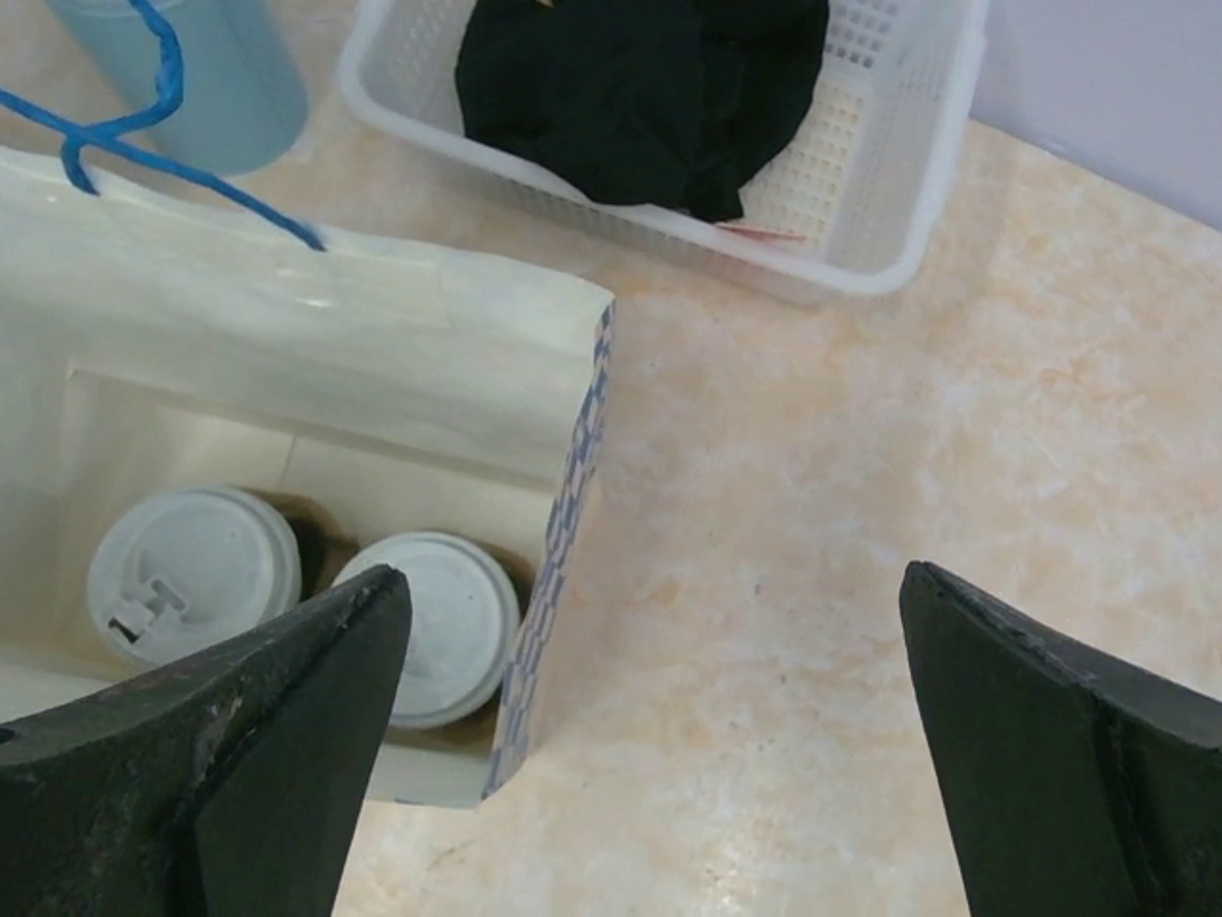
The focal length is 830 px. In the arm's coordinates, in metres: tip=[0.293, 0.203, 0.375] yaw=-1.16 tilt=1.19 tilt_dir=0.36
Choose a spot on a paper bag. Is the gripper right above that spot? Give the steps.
Paper bag: at (306, 308)
Where the gripper would land: (595, 687)
Gap right in the image: about -0.116 m
Gap up in the image: about 0.121 m
Image right, in the arm's axes = (cos(yaw), sin(yaw)) = (cos(-1.16), sin(-1.16)) = (0.399, -0.917)
Image up, in the arm's axes = (-sin(yaw), cos(yaw)) = (0.917, 0.399)
Move = gap right * image right + gap up * image up = -0.116 * (0.399, -0.917) + 0.121 * (0.917, 0.399) = (0.065, 0.155) m
Target = tip + move = (0.293, 0.203) + (0.065, 0.155) = (0.358, 0.358) m
Length of the move = sqrt(0.065^2 + 0.155^2) = 0.168 m
Lined up (within 0.02 m)? 0.168 >= 0.02, so no
